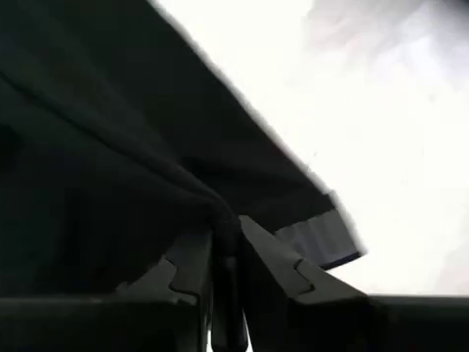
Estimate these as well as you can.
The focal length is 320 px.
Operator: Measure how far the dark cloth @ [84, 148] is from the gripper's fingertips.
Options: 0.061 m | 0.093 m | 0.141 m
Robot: 0.093 m
